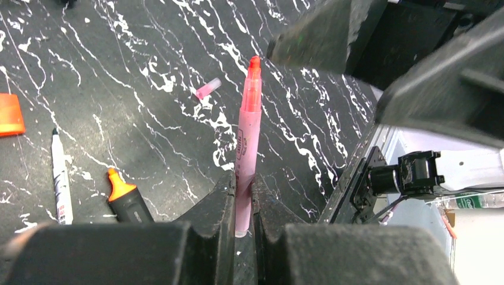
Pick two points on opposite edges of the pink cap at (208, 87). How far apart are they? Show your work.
True span ≈ 4.1 cm
Endpoints: (196, 97), (219, 79)
Span in the image = √((219 − 196)² + (97 − 79)²) = 29 px
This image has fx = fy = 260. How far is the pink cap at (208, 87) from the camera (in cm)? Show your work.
Depth = focal length × true span ÷ span in the image = 260 × 4.1 ÷ 29 = 36.8 cm
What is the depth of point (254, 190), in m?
0.110
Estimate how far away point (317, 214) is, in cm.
44.3
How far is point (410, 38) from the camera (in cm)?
14.7
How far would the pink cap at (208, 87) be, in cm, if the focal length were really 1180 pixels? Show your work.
Depth = focal length × true span ÷ span in the image = 1180 × 4.1 ÷ 29 = 166.8 cm
